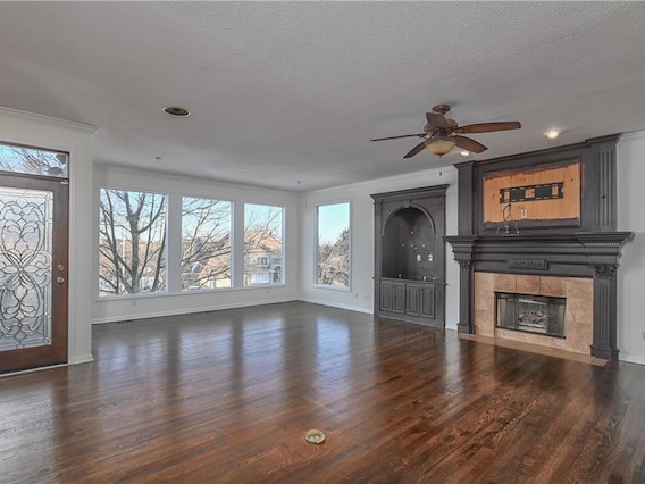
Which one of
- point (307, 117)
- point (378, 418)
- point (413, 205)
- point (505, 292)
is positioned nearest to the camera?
point (378, 418)

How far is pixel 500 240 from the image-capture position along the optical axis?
5.69m

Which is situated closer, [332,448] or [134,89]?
[332,448]

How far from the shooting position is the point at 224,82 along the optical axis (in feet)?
10.2

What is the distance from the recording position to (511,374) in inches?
161

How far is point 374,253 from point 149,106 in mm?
5140

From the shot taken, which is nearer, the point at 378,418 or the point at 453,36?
the point at 453,36

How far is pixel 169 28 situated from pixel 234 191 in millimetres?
5890

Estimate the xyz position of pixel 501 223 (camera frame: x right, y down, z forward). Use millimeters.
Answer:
(2713, -284, 5770)

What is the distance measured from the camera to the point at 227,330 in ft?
19.7

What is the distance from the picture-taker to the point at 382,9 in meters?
2.17

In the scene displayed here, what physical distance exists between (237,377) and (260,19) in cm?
320

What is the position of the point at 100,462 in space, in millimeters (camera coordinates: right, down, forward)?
(-1377, 1369, 2282)

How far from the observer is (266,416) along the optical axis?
2.98 meters

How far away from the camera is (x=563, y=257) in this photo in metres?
5.14

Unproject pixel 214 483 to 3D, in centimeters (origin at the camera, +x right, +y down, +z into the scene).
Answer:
(-62, 138, 212)

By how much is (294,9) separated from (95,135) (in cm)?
361

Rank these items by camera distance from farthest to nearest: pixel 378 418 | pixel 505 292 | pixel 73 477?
pixel 505 292
pixel 378 418
pixel 73 477

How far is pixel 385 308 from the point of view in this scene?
739 cm

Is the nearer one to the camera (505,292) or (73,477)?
(73,477)

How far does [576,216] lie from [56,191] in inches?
252

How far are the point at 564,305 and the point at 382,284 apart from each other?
308cm

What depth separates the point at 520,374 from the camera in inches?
162
